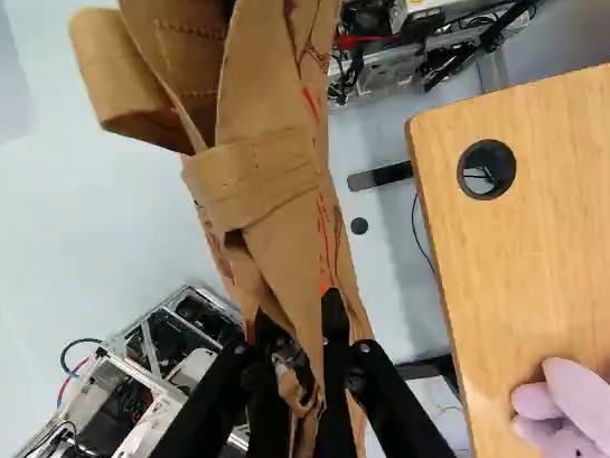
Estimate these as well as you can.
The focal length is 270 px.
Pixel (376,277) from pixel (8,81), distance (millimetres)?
1716 millimetres

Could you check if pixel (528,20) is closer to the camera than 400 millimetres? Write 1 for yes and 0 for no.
0

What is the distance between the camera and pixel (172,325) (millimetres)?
783 millimetres

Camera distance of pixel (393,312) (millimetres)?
1189 millimetres

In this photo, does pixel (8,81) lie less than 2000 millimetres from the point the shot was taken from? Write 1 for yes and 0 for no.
1

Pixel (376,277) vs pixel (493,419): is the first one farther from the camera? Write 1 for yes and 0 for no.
1

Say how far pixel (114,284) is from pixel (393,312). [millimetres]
1225 millimetres

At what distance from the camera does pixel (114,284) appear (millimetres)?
1147 millimetres

